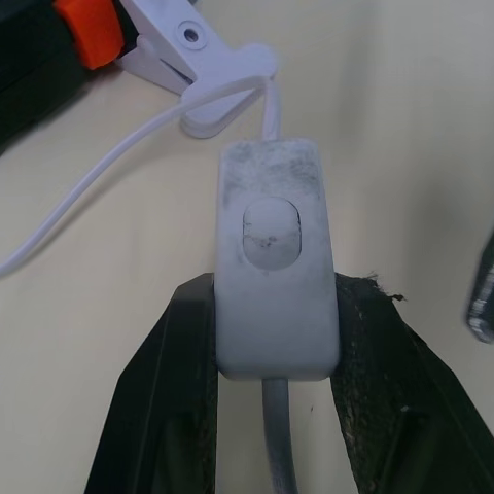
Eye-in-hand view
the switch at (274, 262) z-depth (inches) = 3.1
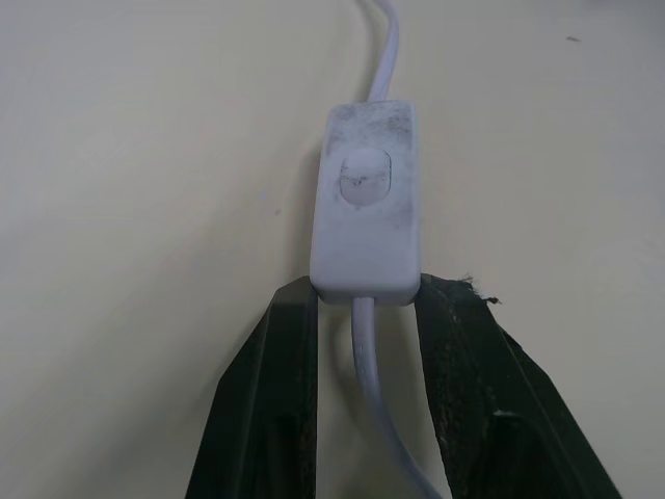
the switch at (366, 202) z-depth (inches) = 3.6
